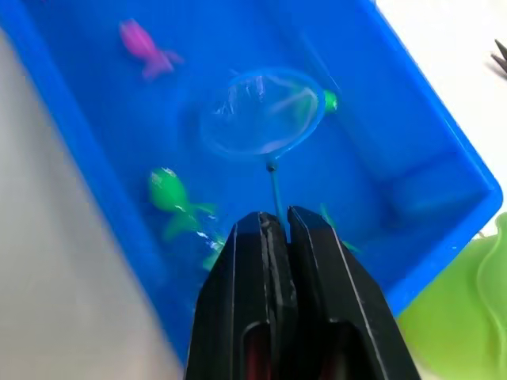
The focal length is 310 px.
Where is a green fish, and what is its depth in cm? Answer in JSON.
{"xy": [168, 193], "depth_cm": 15.3}
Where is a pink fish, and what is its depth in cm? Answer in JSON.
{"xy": [136, 39], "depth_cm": 17.6}
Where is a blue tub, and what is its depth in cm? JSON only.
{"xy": [407, 190], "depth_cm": 22.3}
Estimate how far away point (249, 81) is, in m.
0.184
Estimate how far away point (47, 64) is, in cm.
11.1
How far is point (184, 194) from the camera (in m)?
0.160
